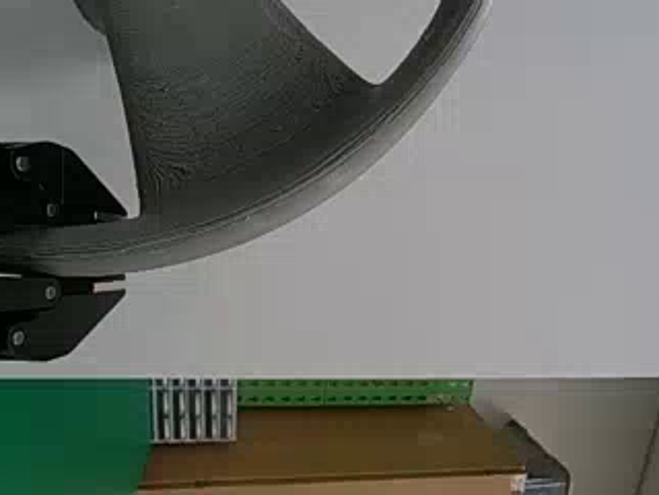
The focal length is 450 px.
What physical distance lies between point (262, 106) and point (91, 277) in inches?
2.83

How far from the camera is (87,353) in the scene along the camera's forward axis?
1.179 ft

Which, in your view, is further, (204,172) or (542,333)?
(542,333)

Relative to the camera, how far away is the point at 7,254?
4.20 inches

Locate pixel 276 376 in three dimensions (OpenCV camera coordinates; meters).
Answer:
(-0.047, 0.114, 0.391)

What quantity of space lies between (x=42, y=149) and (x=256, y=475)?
3.859 ft

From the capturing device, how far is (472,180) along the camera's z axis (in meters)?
0.379

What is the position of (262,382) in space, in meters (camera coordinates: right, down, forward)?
(-0.206, 0.413, 1.348)

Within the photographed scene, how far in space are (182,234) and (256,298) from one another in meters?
0.264

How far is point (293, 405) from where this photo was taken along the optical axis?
4.554 ft

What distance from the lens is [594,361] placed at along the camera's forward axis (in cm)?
43.6

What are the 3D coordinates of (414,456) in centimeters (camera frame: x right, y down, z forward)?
(23.5, 57.9, 123.4)

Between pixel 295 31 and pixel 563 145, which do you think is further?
pixel 563 145

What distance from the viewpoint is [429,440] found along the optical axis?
1.307m

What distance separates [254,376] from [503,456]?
3.769 feet

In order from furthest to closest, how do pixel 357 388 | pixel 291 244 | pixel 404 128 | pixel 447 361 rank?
pixel 357 388
pixel 447 361
pixel 291 244
pixel 404 128

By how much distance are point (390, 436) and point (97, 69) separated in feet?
4.101

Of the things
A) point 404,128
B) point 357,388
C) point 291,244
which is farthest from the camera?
point 357,388

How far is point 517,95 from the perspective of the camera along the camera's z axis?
369 mm

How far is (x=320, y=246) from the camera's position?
371 mm

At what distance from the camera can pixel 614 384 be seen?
171.2cm

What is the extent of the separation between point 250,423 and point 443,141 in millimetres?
1154

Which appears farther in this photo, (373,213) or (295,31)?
(373,213)
